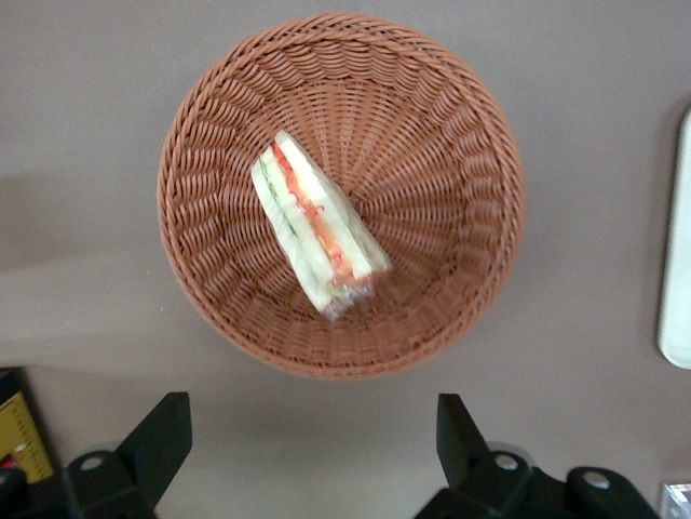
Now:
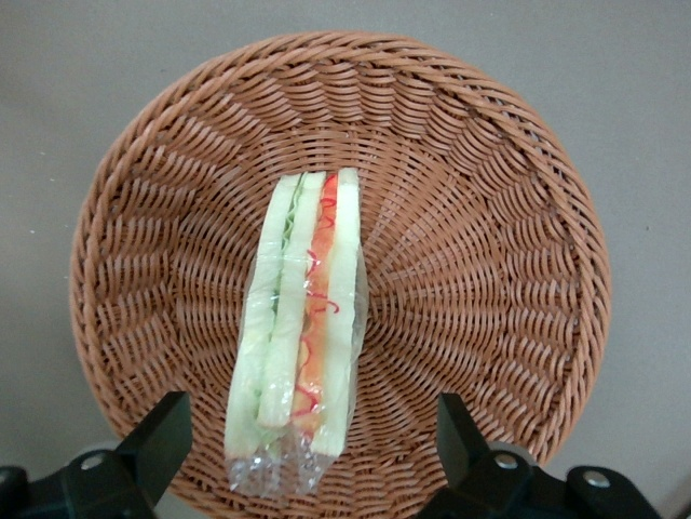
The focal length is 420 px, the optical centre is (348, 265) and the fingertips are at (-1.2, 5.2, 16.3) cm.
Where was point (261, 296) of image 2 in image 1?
[283, 232]
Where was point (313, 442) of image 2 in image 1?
[355, 275]
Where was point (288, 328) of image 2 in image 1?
[307, 235]
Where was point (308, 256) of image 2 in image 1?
[291, 195]
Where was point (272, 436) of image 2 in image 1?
[331, 286]
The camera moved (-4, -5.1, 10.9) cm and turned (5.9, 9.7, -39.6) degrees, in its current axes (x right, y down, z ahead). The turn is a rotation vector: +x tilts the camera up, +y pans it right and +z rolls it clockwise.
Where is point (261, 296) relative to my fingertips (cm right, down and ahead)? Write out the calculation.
Match in image 1: (283, 232)
Lens distortion: small
Without the rotation = (283, 232) rotated by (-5.9, -9.7, 39.6) degrees = (237, 213)
Parallax in y = 213 − 296 = -83 px
Pixels from centre = 213 − 265 = -52 px
Depth = (focal length × move down − pixels from centre × move ahead) ÷ parallax = (420 × (-5.1) − (-52) × 10.9) ÷ (-83) = (-2142 − (-566.8)) ÷ (-83) = -1575.2 ÷ (-83) = 19.0 cm
Right of the camera = (x − centre x) × depth ÷ focal length = (261 − 348) × 19.0 ÷ 420 = -3.9 cm
Down from the camera = (y − centre y) × depth ÷ focal length = (296 − 265) × 19.0 ÷ 420 = 1.4 cm
Offset = (right, down, depth) − fingertips = (-3.9, 1.4, 19.0) − (-1.2, 5.2, 16.3) = (-2.7, -3.8, 2.7) cm
Is that point where the fingertips would close? no
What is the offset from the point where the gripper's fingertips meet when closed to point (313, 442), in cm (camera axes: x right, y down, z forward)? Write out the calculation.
Match in image 1: (355, 275)
Lens distortion: small
Without the rotation = (355, 275) rotated by (-5.9, -9.7, 39.6) degrees = (266, 294)
Parallax in y = 294 − 442 = -148 px
Pixels from centre = 294 − 265 = 29 px
Depth = (focal length × move down − pixels from centre × move ahead) ÷ parallax = (420 × (-5.1) − 29 × 10.9) ÷ (-148) = (-2142 − 316.1) ÷ (-148) = -2458.1 ÷ (-148) = 16.6 cm
Right of the camera = (x − centre x) × depth ÷ focal length = (313 − 348) × 16.6 ÷ 420 = -1.4 cm
Down from the camera = (y − centre y) × depth ÷ focal length = (442 − 265) × 16.6 ÷ 420 = 7.0 cm
Offset = (right, down, depth) − fingertips = (-1.4, 7.0, 16.6) − (-1.2, 5.2, 16.3) = (-0.2, 1.8, 0.3) cm
Is that point where the fingertips would close? no
